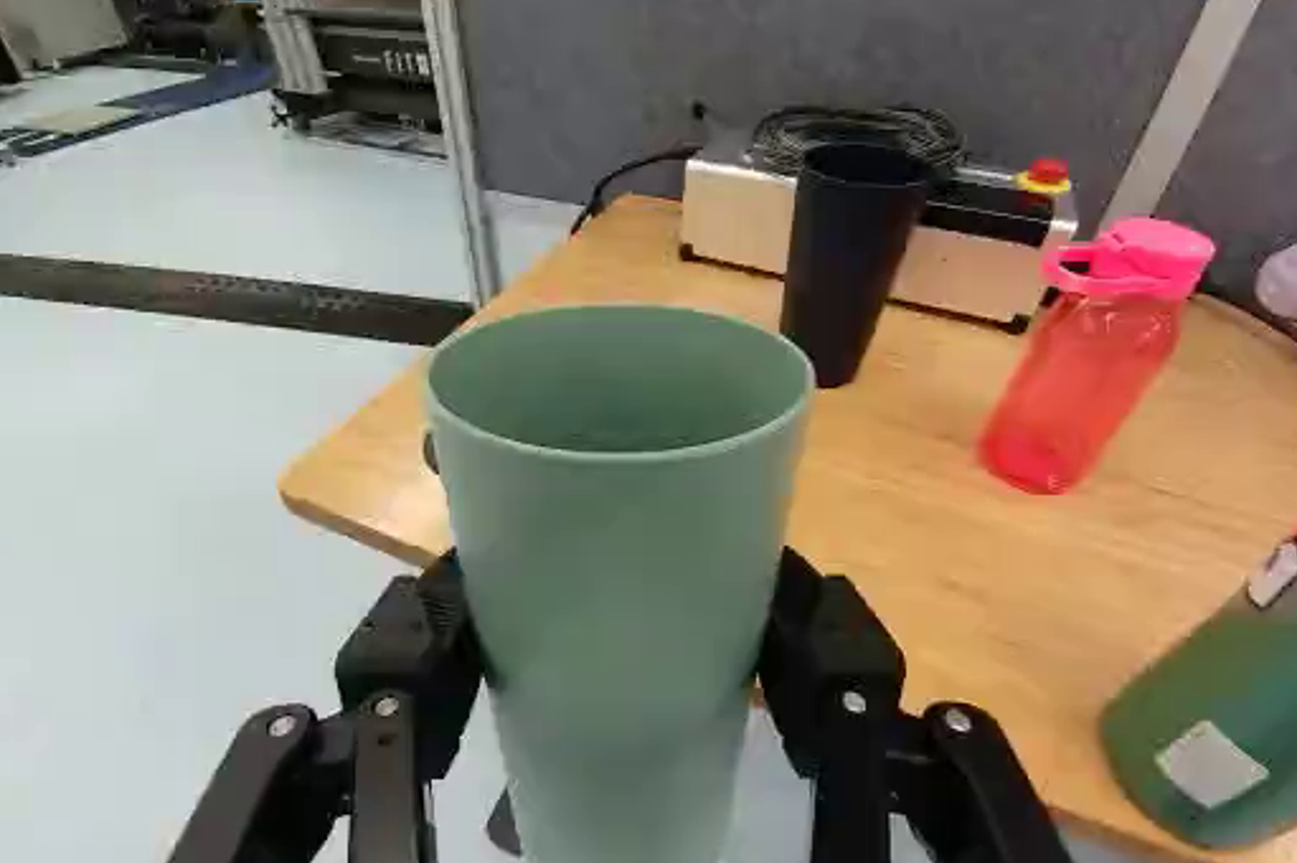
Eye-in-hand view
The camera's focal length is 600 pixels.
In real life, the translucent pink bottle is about 17.7 centimetres long.
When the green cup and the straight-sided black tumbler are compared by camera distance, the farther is the straight-sided black tumbler.
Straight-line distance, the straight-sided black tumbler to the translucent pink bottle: 15.6 centimetres.
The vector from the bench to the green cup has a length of 31.8 centimetres.
